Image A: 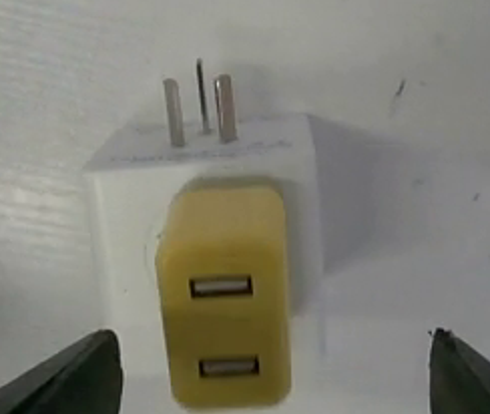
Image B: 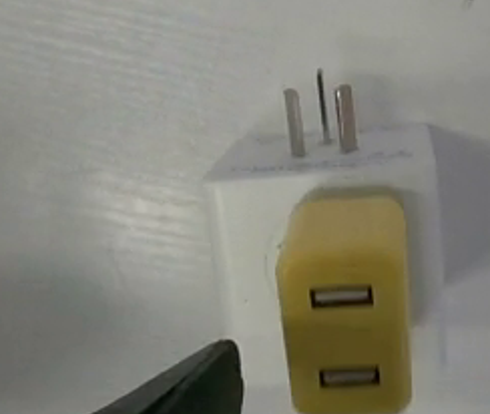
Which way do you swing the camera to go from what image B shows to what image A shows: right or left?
Right.

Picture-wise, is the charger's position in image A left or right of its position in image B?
Left.

